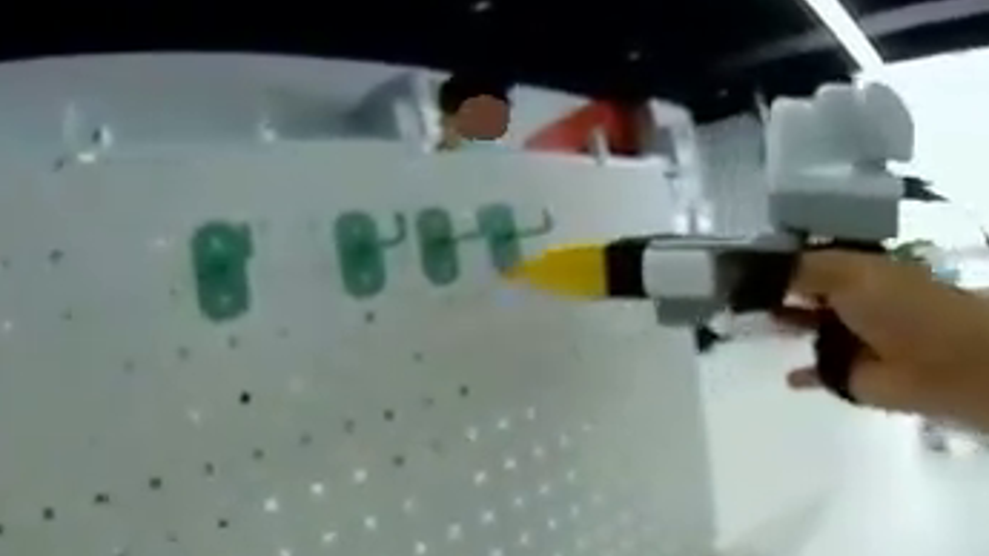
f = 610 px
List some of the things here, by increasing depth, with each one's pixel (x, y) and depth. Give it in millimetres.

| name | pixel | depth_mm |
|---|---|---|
| green pegboard hook | [222, 250] | 252 |
| green pegboard hook | [359, 247] | 305 |
| green pegboard hook | [437, 236] | 340 |
| green pegboard hook | [503, 233] | 376 |

